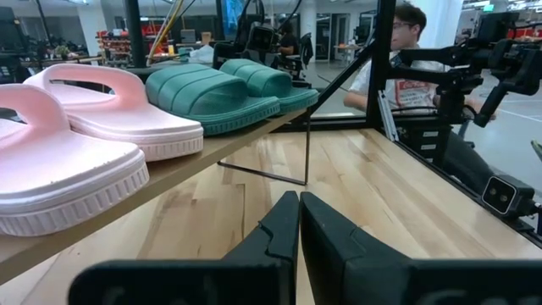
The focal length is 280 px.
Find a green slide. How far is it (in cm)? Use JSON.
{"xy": [201, 94], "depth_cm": 31.8}
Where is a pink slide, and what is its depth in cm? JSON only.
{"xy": [102, 123], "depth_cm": 26.1}
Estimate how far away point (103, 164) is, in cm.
18.1
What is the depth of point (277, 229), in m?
0.07
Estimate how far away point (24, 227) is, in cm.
15.9
